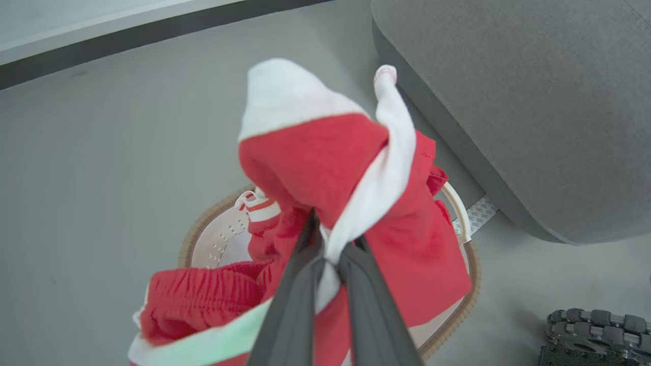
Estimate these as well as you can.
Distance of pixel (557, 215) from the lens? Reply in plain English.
It's 0.347 m away.
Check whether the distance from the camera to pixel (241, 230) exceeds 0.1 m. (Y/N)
Y
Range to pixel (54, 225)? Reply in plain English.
Roughly 0.354 m.
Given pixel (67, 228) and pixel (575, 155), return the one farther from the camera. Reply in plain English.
The more distant is pixel (67, 228).
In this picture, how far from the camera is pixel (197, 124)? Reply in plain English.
It's 0.454 m away.
